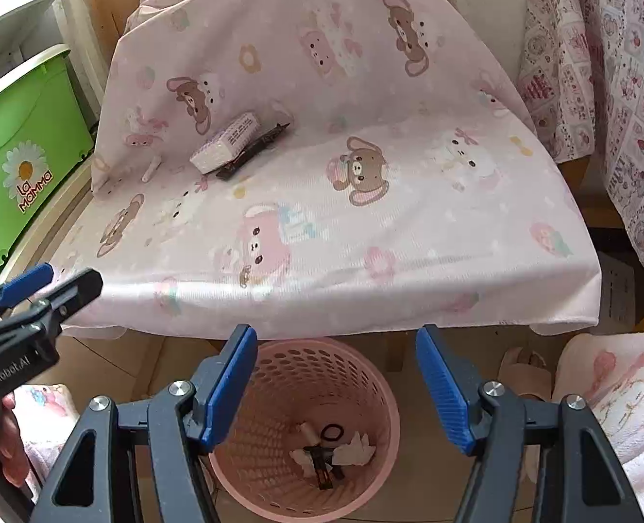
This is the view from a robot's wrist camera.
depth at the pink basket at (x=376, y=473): 276 mm
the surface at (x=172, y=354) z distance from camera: 650 mm
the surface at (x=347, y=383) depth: 439 mm
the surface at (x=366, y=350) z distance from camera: 573 mm
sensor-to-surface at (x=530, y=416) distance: 61 mm
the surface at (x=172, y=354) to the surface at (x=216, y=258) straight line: 584 mm
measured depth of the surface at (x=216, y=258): 205 mm
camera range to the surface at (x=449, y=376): 80 mm
